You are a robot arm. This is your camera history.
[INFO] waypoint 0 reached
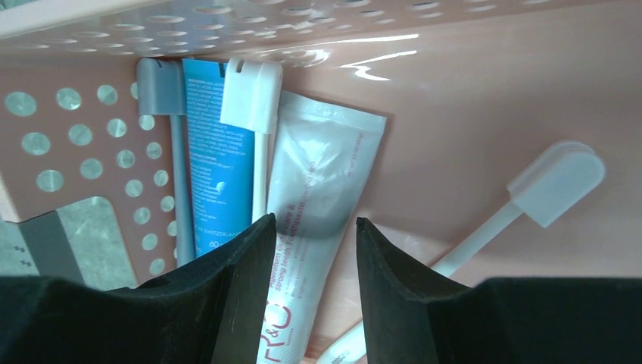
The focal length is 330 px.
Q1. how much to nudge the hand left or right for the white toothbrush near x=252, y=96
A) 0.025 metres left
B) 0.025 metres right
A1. A

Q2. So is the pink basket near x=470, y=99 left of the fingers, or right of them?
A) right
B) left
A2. A

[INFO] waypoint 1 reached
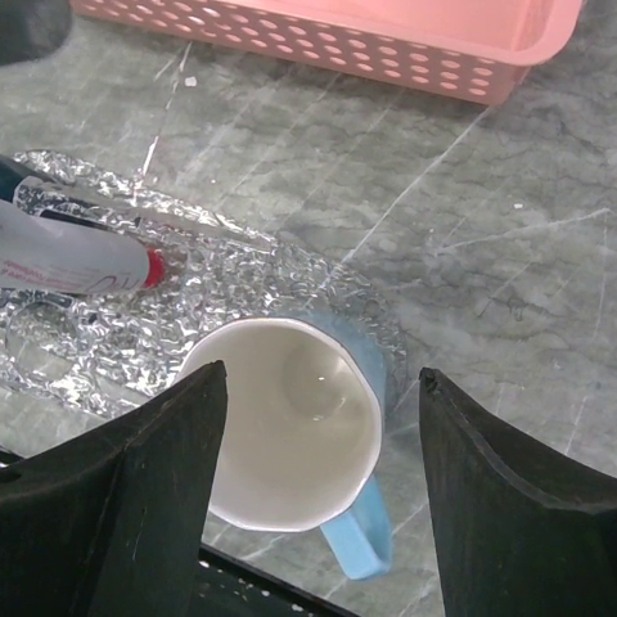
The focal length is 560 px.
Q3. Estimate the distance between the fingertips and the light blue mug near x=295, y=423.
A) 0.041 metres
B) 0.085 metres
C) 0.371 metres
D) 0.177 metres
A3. D

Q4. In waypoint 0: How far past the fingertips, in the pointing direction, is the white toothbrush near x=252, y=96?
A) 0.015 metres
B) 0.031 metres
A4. B

